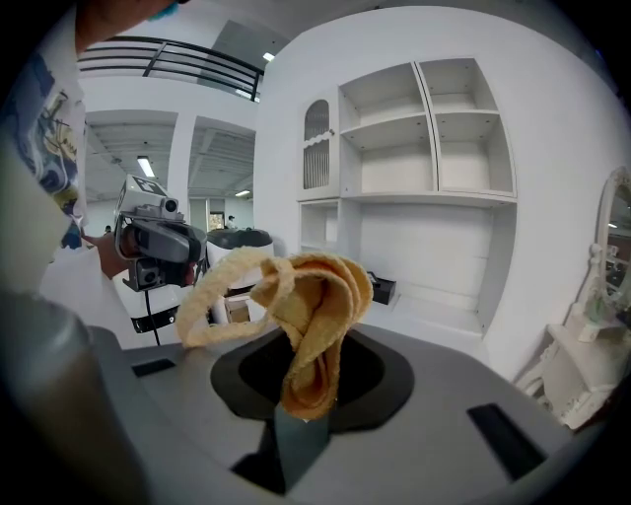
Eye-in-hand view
Query: Point (230, 163) or point (414, 209): which one is nearer the camera?
1) point (230, 163)
2) point (414, 209)
Result: 2) point (414, 209)
Query: Point (238, 208) or the shelves located at (423, 148): which one is nearer the camera?
1) point (238, 208)
2) the shelves located at (423, 148)
Result: 2) the shelves located at (423, 148)
Query: Point (385, 136) or point (198, 164): which one is nearer the camera?
1) point (385, 136)
2) point (198, 164)
Result: 1) point (385, 136)
Query: Point (233, 298) or point (349, 196): which one is nearer the camera?
1) point (233, 298)
2) point (349, 196)
Result: 2) point (349, 196)
Query: Please estimate how far the shelves located at (423, 148) lies from point (385, 136).
1) 7.9 inches
2) 15.8 inches
3) 3.9 inches
4) 31.7 inches
Result: 1) 7.9 inches
